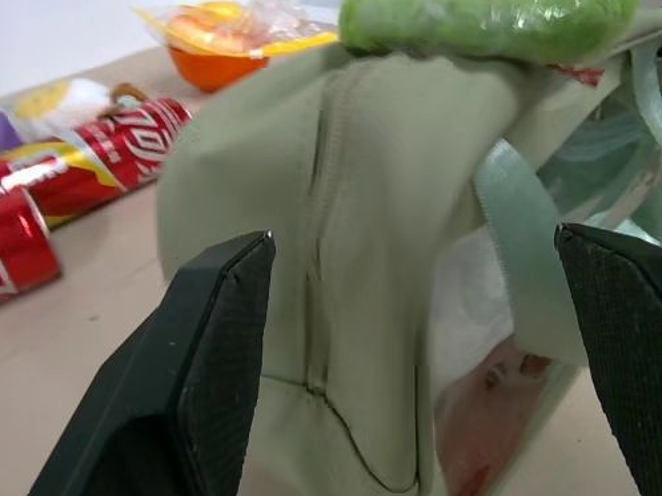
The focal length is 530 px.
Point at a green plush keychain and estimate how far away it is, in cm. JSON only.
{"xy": [546, 9], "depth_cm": 12.1}
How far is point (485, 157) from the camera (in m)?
0.120
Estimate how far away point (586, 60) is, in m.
0.129
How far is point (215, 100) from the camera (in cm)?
13.9
